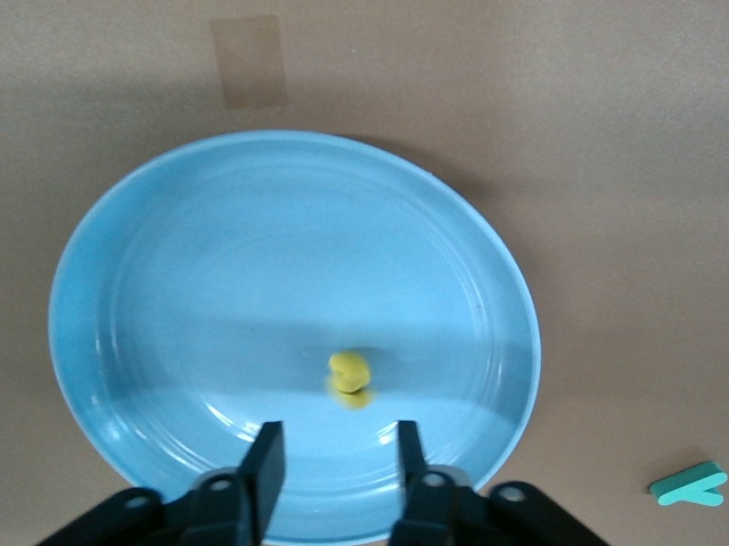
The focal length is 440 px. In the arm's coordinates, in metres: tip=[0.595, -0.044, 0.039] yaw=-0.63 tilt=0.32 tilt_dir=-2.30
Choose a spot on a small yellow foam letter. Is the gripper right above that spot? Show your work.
Small yellow foam letter: pixel (350, 378)
Going straight down, the gripper lands at: (347, 383)
Gap right in the image ≈ 0.001 m
Gap up in the image ≈ 0.003 m
Image right, in the arm's axes = (cos(yaw), sin(yaw)) = (cos(-0.63), sin(-0.63)) = (0.808, -0.589)
Image up, in the arm's axes = (-sin(yaw), cos(yaw)) = (0.589, 0.808)
Move = gap right * image right + gap up * image up = 0.001 * (0.808, -0.589) + 0.003 * (0.589, 0.808) = (0.003, 0.002) m
New position = tip + move = (0.595, -0.044) + (0.003, 0.002) = (0.598, -0.042) m
Length of the move = sqrt(0.003^2 + 0.002^2) = 0.004 m
Lined up (within 0.02 m)? 0.004 < 0.02, so yes
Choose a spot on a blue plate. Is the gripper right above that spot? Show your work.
Blue plate: pixel (171, 284)
Going straight down, the gripper lands at: (347, 383)
Gap right in the image ≈ -0.072 m
Gap up in the image ≈ 0.049 m
Image right, in the arm's axes = (cos(yaw), sin(yaw)) = (cos(-0.63), sin(-0.63)) = (0.808, -0.589)
Image up, in the arm's axes = (-sin(yaw), cos(yaw)) = (0.589, 0.808)
Move = gap right * image right + gap up * image up = -0.072 * (0.808, -0.589) + 0.049 * (0.589, 0.808) = (-0.029, 0.082) m
New position = tip + move = (0.595, -0.044) + (-0.029, 0.082) = (0.566, 0.038) m
Length of the move = sqrt((-0.029)^2 + 0.082^2) = 0.087 m
Lined up (within 0.02 m)? 0.087 >= 0.02, so no
